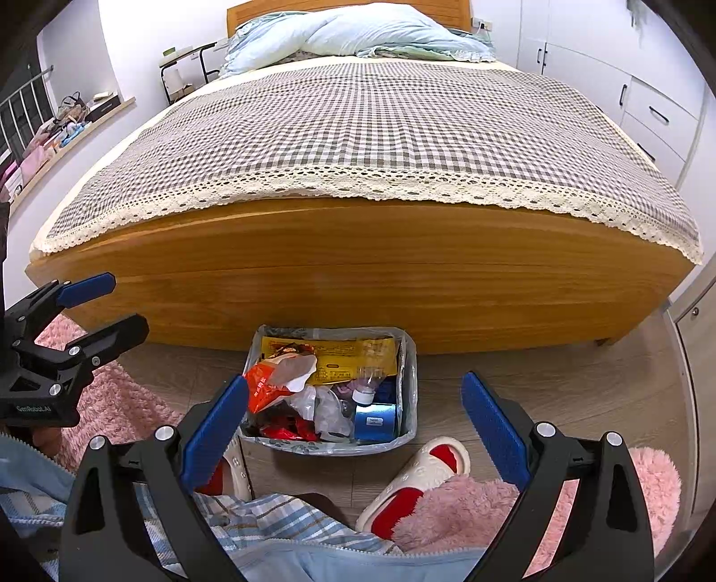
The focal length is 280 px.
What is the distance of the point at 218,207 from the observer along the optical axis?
10.38 inches

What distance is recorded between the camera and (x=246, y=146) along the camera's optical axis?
290 mm

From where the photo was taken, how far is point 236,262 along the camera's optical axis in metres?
0.302

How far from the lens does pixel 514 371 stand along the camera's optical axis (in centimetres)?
40.7

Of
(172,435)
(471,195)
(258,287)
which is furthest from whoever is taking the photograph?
(258,287)

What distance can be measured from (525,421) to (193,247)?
13.39 inches

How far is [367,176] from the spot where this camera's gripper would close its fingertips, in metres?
0.183

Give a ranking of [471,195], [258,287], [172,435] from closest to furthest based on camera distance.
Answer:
[172,435] < [471,195] < [258,287]

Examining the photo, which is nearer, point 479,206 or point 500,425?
point 500,425

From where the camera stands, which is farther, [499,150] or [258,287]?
[258,287]

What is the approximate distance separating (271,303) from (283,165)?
18.1cm

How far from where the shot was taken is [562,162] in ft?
0.817

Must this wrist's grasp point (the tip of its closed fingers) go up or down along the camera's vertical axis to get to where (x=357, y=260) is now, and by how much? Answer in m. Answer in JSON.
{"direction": "up", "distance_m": 0.075}

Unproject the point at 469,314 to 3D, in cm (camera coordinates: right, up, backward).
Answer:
(15.6, -2.4, -35.3)

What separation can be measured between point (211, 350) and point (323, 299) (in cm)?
29.6

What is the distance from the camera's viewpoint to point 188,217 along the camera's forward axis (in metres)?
0.265

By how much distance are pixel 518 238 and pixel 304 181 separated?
230mm

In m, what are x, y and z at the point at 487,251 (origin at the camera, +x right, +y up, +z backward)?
(0.144, 0.049, -0.272)

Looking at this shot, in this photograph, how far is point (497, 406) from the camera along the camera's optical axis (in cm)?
8.2

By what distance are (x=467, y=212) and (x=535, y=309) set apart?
0.209 metres

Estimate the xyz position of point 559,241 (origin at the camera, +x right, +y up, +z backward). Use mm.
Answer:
(236, 63, -249)

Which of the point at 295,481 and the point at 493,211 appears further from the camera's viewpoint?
the point at 295,481

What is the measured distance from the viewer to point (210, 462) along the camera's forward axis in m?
0.071

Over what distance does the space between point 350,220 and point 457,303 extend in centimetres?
17.7

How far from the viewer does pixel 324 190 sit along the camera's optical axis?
243 mm

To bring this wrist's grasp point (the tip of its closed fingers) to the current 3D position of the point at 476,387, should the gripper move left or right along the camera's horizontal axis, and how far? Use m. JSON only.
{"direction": "right", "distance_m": 0.046}

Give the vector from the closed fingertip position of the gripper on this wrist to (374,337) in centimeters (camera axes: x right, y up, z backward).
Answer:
(2.5, -1.8, -23.9)
